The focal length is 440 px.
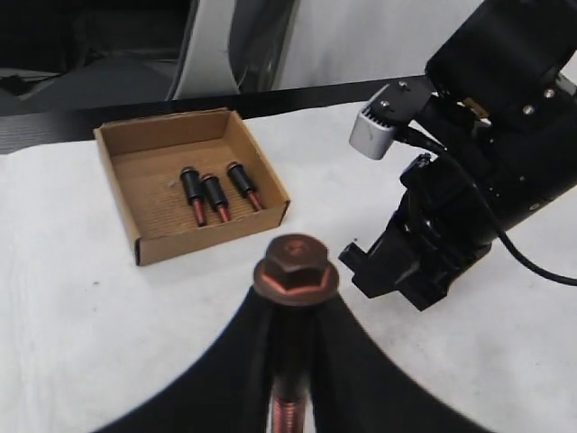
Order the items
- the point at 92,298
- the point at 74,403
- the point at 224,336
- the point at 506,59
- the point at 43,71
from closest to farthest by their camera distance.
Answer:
1. the point at 224,336
2. the point at 506,59
3. the point at 74,403
4. the point at 92,298
5. the point at 43,71

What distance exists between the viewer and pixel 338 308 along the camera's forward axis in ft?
0.328

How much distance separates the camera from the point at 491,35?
9.49 inches

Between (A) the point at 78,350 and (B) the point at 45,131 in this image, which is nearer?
(A) the point at 78,350

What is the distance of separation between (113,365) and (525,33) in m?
0.354

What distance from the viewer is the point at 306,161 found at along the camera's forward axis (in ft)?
1.830

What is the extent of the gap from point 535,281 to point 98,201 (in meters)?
0.476

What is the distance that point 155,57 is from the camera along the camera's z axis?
5.990 feet

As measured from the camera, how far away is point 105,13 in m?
1.951

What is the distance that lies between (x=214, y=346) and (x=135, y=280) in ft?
1.120

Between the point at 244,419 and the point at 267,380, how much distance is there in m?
0.029

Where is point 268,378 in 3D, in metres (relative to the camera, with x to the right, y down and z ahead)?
(-0.004, 0.037, 0.092)

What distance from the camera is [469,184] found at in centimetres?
26.9

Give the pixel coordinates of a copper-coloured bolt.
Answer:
(297, 275)

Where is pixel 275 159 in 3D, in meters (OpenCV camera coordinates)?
(-0.017, -0.047, 0.549)

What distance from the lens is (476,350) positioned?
42.5cm

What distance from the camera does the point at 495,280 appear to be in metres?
0.490

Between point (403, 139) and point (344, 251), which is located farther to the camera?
point (344, 251)
